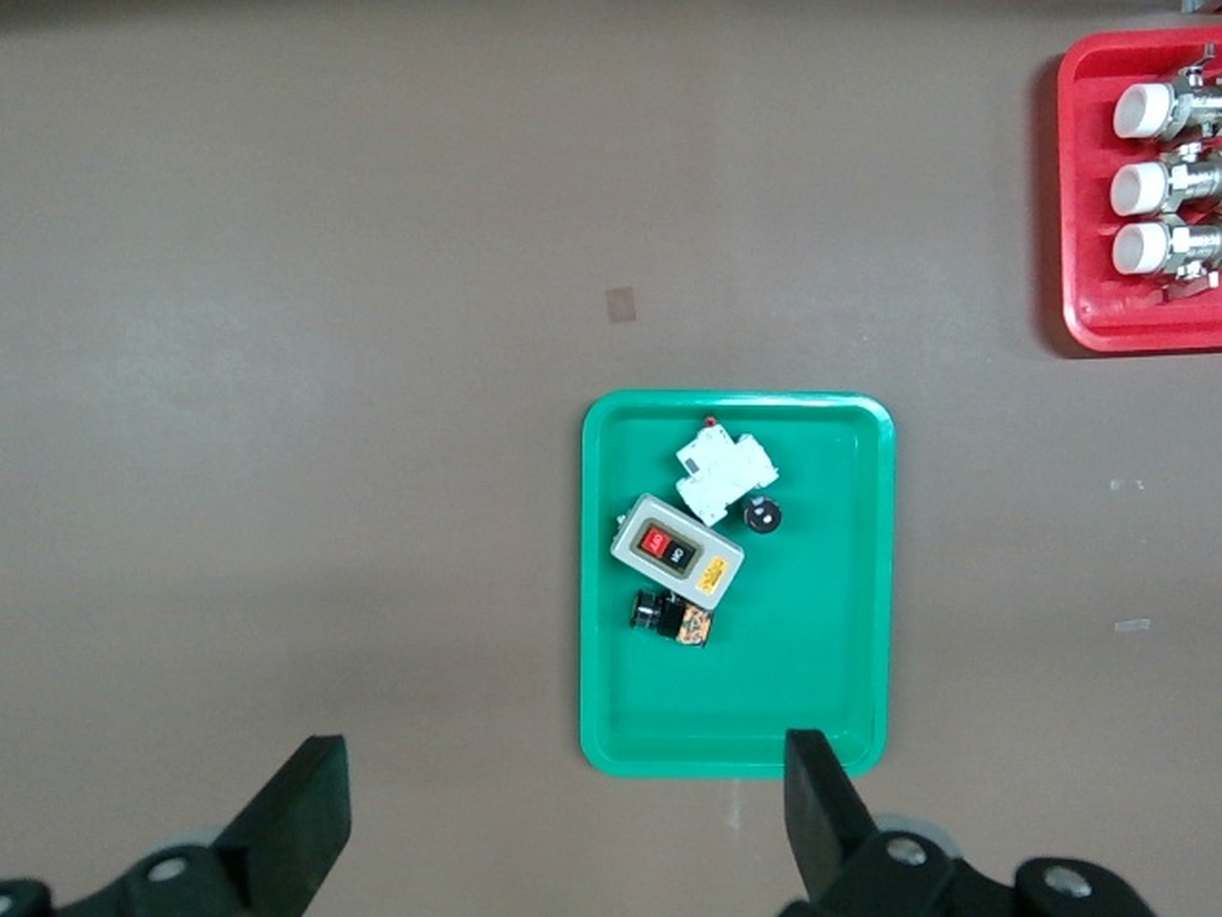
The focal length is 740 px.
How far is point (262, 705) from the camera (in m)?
0.658
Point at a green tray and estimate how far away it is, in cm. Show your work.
Pixel: (795, 654)
Opposite edges: (737, 394), (737, 776)
Size in the image = 776 − 394 = 382 px
Real size ≈ 32.9 cm
Distance from the camera = focal length × real size ÷ size in the image = 740 × 32.9 ÷ 382 = 63.7 cm
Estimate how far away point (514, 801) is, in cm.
66.2
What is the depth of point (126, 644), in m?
0.655
